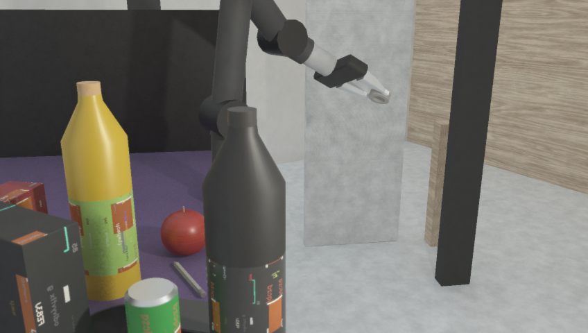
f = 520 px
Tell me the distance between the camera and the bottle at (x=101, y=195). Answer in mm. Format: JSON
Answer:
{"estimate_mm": 708}
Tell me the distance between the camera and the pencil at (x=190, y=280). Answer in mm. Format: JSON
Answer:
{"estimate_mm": 792}
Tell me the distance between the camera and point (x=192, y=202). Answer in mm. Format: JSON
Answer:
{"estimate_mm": 1134}
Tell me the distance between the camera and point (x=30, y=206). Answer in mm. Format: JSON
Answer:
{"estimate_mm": 738}
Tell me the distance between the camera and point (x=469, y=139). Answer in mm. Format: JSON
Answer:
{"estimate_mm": 1986}
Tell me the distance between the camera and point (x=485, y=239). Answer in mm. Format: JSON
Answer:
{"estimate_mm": 2607}
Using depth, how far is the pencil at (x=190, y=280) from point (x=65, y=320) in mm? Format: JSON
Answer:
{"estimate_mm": 284}
